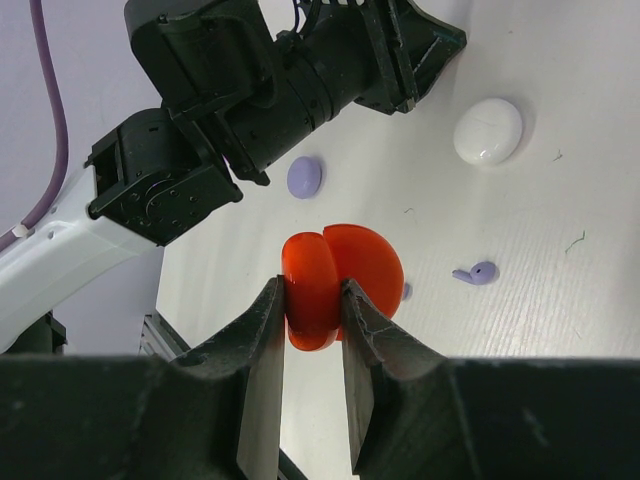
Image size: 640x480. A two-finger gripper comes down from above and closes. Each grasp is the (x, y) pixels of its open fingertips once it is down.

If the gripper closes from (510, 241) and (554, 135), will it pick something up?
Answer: No

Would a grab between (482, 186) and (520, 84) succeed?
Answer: Yes

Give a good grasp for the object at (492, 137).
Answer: [[464, 176], [521, 91]]

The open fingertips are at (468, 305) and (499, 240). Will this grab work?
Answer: No

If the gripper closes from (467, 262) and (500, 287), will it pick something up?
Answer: Yes

